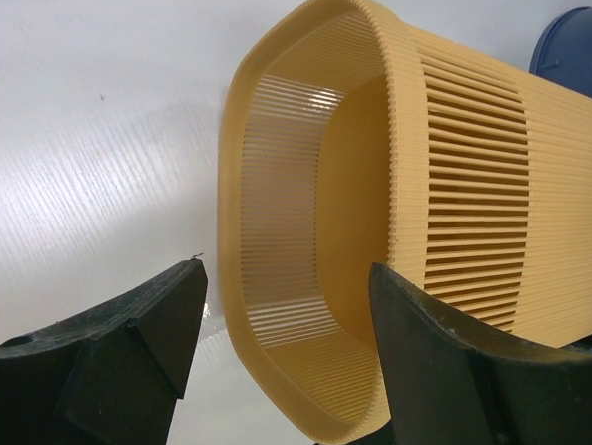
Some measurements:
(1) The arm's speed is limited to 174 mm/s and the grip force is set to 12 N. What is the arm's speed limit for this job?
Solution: 174 mm/s
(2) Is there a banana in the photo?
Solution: no
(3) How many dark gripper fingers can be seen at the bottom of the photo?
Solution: two
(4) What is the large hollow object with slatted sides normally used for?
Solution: holding or storing things
(5) Report the depth value at the spot at (300, 304). Give it in mm.
Solution: About 407 mm
